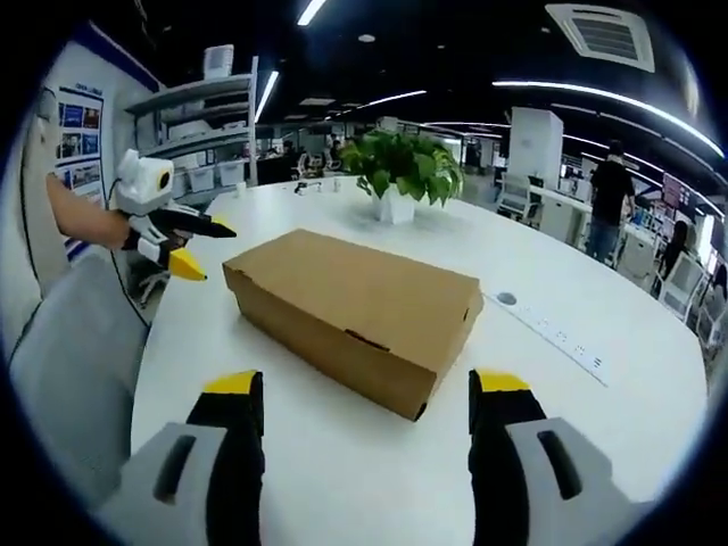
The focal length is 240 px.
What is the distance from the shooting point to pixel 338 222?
0.732 m

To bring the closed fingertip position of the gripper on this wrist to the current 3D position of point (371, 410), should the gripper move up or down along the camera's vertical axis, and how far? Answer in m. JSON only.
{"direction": "down", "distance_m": 0.085}

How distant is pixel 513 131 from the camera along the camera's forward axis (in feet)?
13.041

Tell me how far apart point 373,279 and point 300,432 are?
17.6 centimetres

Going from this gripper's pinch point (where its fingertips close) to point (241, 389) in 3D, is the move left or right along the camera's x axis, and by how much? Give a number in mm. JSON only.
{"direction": "left", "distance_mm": 62}

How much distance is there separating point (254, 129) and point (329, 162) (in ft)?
14.771

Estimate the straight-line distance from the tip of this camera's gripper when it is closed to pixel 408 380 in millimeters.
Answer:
55

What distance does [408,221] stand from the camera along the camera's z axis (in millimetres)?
751

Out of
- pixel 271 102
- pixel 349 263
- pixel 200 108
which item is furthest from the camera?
pixel 271 102

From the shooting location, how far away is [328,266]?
28.2cm

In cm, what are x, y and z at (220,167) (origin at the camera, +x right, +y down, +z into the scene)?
(-141.0, -98.7, 187.5)

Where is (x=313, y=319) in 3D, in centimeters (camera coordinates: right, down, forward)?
(-4.5, 4.4, 20.5)

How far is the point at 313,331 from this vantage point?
0.704 ft

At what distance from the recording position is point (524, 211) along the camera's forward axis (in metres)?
2.548

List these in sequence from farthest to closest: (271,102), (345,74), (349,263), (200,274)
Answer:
(271,102) > (345,74) > (349,263) > (200,274)

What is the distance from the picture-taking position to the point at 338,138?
596.2cm

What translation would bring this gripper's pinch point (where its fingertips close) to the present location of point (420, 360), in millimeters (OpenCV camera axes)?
(28, 10, 31)

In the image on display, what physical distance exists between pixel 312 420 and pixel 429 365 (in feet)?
0.429

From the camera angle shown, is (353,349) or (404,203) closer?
(353,349)

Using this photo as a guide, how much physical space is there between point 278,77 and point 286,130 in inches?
89.74

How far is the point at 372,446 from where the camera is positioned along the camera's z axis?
0.566 ft

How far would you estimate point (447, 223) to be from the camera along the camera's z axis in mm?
759

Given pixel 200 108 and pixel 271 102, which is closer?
pixel 200 108

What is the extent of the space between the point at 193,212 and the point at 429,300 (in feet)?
1.104

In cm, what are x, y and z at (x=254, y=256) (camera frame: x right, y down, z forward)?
(-15.2, -1.7, 30.5)

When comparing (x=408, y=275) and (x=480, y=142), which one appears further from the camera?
(x=480, y=142)

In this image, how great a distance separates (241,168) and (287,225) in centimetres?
182.2
